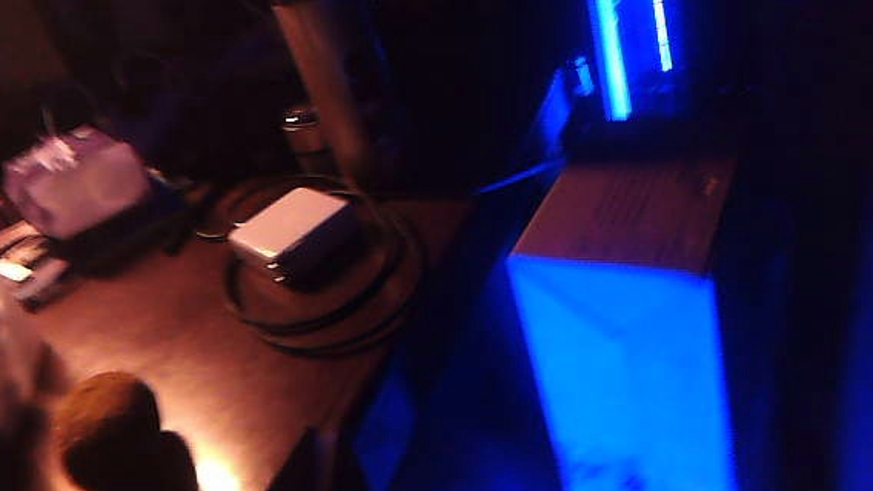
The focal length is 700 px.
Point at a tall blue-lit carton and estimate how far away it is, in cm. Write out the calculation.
Location: (607, 267)
Endpoints: (529, 351), (721, 349)
Size in the image = sqrt((721 - 529)**2 + (351 - 349)**2) = 192 px
Real size ~ 11.7 cm
Distance = focal length * real size / size in the image = 700 * 11.7 / 192 = 42.7 cm
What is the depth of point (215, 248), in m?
0.623
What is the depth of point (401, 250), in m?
0.523
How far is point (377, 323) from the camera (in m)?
0.454
